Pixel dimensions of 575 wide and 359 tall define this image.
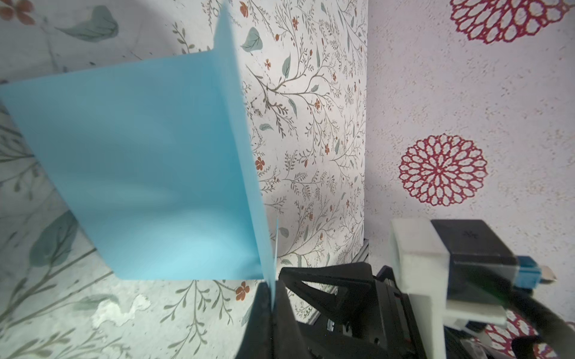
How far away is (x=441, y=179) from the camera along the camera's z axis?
512mm

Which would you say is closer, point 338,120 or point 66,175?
point 66,175

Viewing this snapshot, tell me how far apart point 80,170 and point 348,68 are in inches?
18.40

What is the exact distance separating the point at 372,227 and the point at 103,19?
69.3cm

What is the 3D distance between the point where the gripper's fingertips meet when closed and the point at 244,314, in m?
0.144

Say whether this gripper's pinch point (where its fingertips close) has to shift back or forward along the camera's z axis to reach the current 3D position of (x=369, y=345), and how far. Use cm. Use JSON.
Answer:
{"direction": "forward", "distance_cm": 3.5}

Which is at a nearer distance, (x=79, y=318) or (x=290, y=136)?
(x=79, y=318)

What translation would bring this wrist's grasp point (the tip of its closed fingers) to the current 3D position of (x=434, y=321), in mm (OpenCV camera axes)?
(93, 25, 19)

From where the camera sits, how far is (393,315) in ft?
0.482

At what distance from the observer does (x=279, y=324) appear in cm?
6.8

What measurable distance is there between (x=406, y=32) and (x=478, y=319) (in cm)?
64.8

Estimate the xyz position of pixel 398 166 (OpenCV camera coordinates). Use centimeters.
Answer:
(35.9, -3.0, 56.4)

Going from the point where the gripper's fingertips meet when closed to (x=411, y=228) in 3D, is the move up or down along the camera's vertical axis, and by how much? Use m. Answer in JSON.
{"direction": "up", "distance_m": 0.024}

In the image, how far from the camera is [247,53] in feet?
0.641

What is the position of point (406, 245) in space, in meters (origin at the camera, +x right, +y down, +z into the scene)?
(0.071, 0.033, 0.104)

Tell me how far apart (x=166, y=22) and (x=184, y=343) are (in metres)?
0.222

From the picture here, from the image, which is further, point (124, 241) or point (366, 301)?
point (366, 301)

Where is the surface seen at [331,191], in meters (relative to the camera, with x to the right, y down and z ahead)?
(0.113, 0.025, 0.377)

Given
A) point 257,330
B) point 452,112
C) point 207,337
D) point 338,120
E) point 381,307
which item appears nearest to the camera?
point 257,330

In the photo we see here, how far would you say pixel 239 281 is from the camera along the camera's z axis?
20.0 cm

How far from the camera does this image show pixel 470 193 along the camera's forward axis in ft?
1.580

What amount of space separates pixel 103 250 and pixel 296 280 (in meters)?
0.147

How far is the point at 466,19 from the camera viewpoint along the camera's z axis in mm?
454

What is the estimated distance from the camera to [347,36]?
1.349 ft

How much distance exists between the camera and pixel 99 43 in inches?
4.33

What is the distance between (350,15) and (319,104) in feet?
0.820

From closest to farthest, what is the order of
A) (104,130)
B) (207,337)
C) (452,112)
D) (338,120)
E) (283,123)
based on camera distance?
(104,130)
(207,337)
(283,123)
(338,120)
(452,112)
